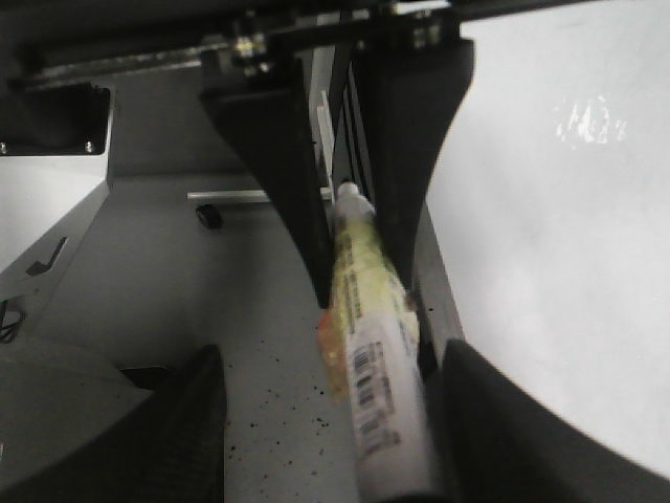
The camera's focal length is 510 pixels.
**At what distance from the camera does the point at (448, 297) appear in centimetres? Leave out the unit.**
31.3

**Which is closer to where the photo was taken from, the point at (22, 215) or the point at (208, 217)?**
point at (22, 215)

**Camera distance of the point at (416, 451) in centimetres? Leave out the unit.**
8.7

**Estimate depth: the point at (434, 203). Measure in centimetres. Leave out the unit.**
34.0

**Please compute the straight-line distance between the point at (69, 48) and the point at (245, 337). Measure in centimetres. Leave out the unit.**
109.2

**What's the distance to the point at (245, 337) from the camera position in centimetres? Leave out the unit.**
116.3

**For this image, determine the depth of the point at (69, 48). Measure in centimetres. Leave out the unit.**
11.4

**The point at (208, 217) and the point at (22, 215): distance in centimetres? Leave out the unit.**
84.1

